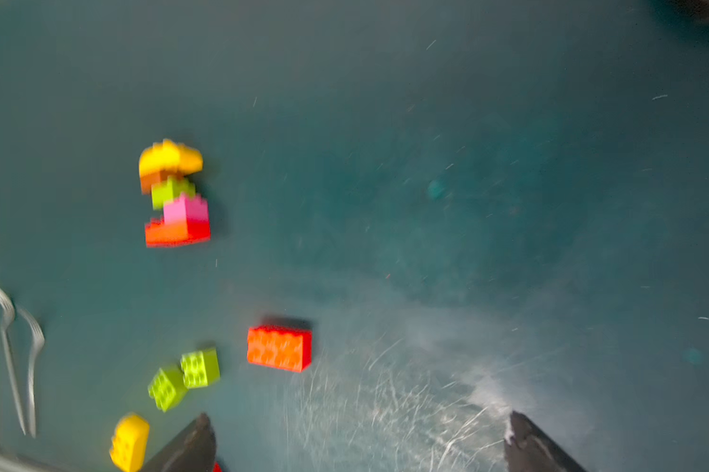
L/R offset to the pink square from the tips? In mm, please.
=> 180 millimeters left
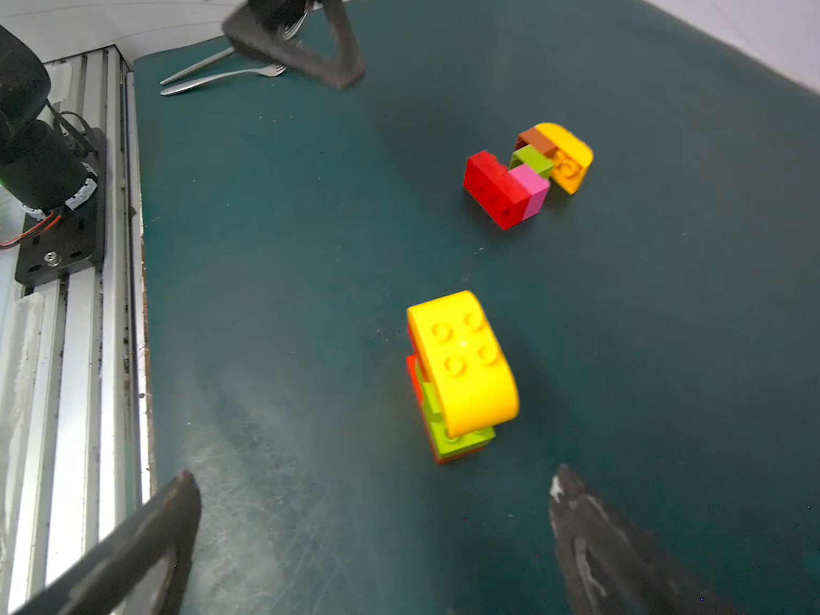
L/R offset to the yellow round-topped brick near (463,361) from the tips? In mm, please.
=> 47 millimeters right
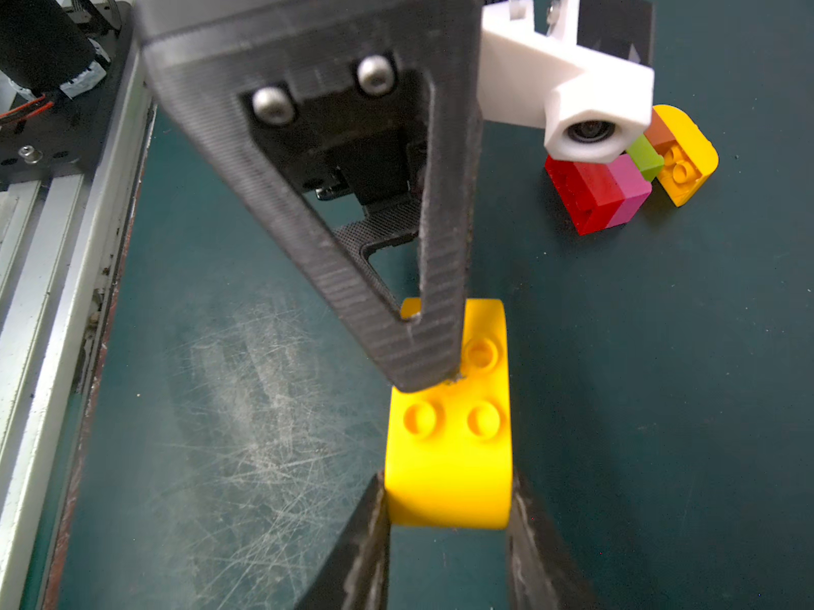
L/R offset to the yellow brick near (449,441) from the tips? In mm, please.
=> 3 millimeters right
